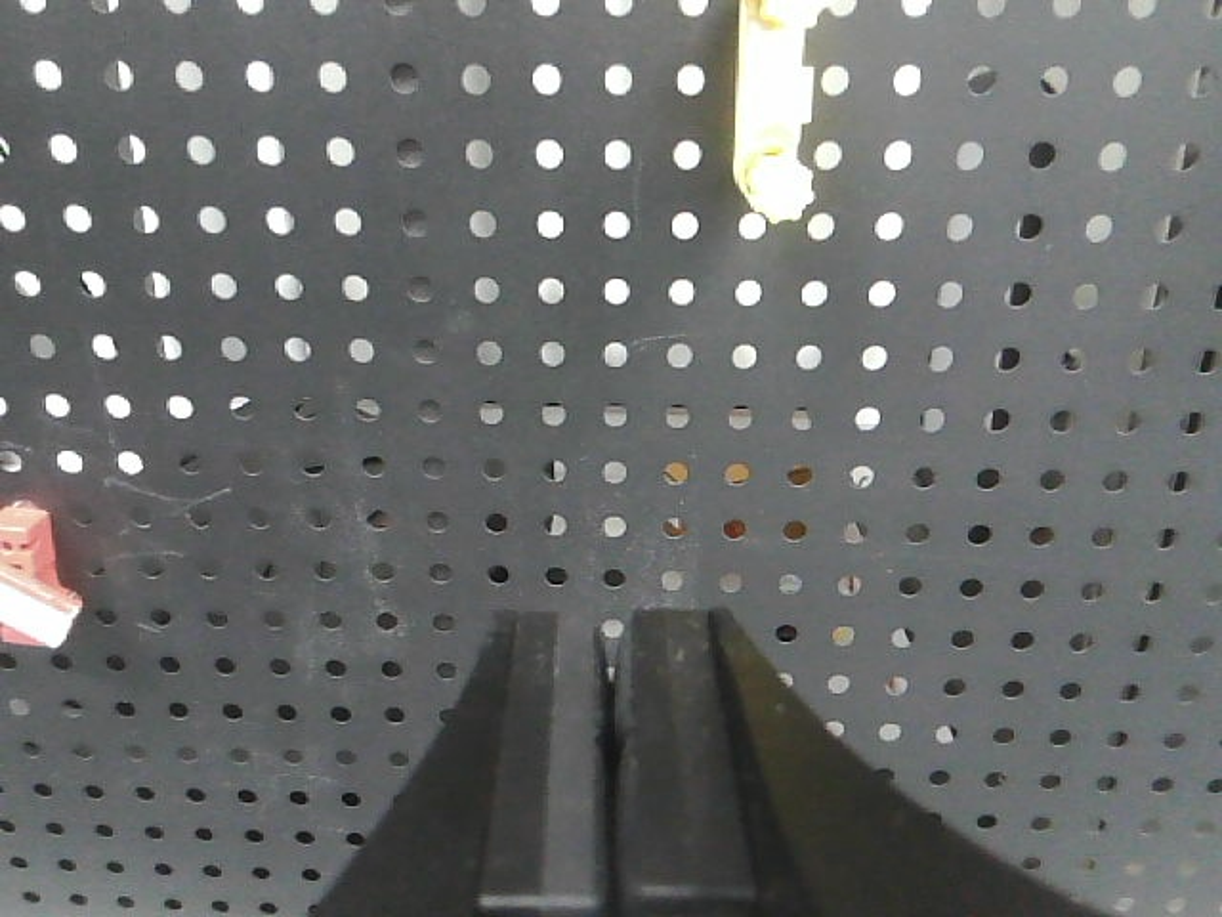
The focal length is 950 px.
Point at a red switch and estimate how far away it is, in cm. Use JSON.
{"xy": [29, 575], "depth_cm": 25.5}
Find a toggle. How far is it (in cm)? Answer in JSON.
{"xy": [772, 121], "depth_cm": 19.9}
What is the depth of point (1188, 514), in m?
0.252
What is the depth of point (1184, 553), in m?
0.257
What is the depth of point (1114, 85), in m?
0.215
